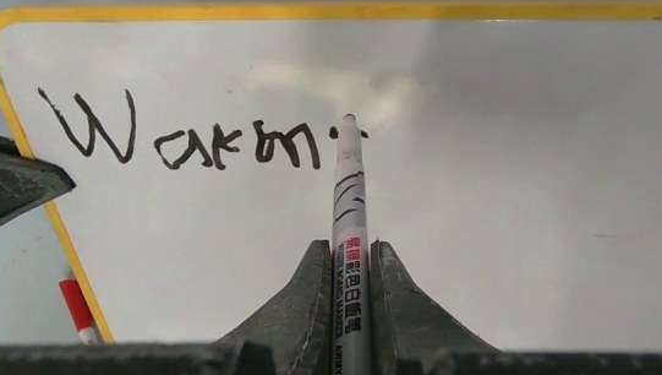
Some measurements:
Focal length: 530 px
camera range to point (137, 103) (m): 0.238
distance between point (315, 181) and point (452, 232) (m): 0.071
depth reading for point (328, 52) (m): 0.214
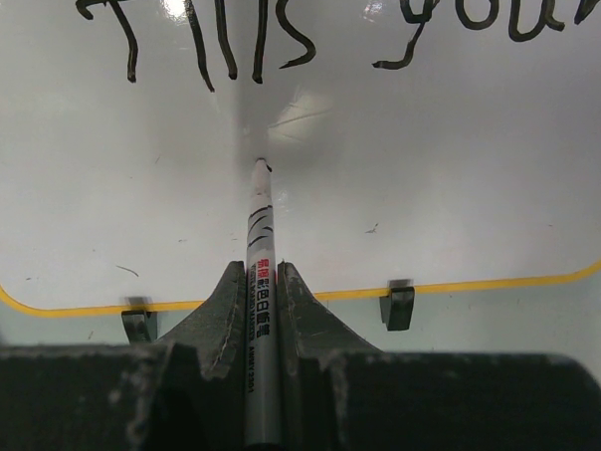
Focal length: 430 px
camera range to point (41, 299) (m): 0.236
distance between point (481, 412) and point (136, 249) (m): 0.215
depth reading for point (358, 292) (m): 0.257
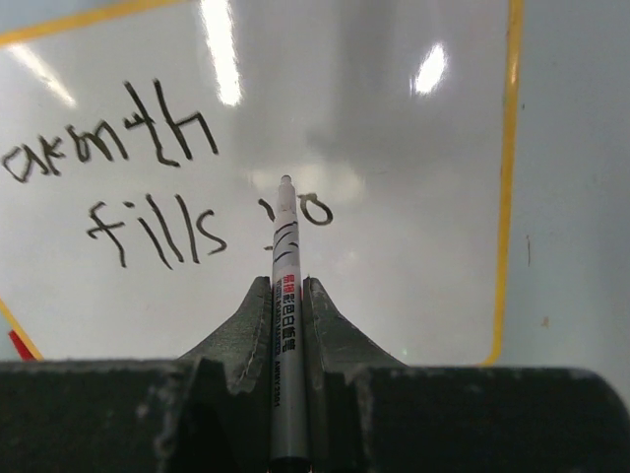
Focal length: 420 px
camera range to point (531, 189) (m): 0.368
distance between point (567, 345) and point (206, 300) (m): 0.274
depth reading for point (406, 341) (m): 0.296
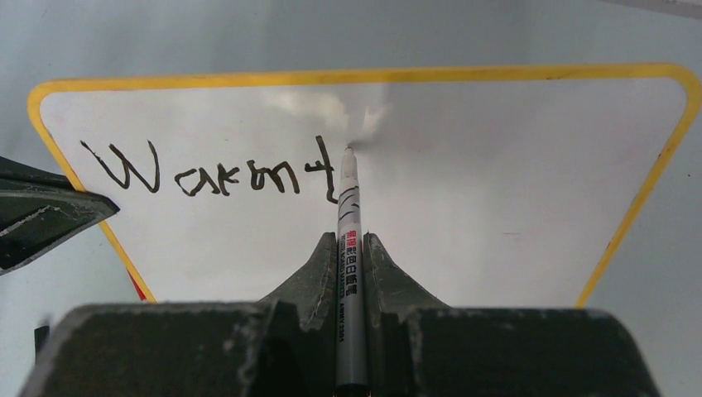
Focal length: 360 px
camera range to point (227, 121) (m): 0.194
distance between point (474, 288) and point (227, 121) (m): 0.207
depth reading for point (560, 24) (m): 0.407
